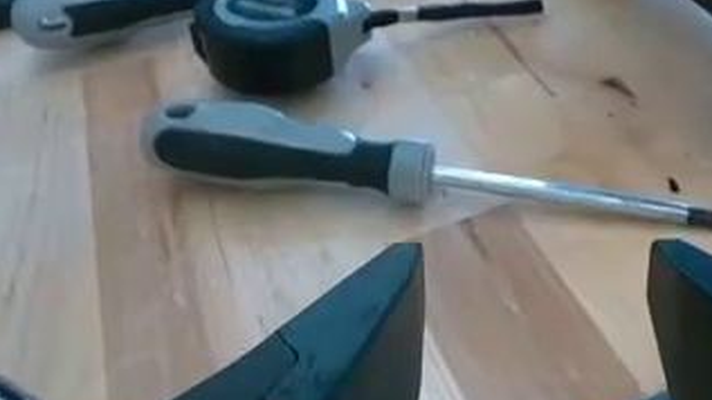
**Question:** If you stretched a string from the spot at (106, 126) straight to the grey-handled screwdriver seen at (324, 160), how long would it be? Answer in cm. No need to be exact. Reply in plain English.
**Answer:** Somewhere around 11 cm.

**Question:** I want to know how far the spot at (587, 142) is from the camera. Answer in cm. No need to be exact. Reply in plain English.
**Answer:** Somewhere near 26 cm.

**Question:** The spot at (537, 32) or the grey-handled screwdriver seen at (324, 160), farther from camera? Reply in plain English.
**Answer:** The spot at (537, 32) is farther.

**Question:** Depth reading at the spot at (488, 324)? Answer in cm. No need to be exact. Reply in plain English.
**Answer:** The spot at (488, 324) sits about 21 cm away.

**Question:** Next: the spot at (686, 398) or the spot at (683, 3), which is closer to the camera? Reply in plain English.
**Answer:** the spot at (686, 398)

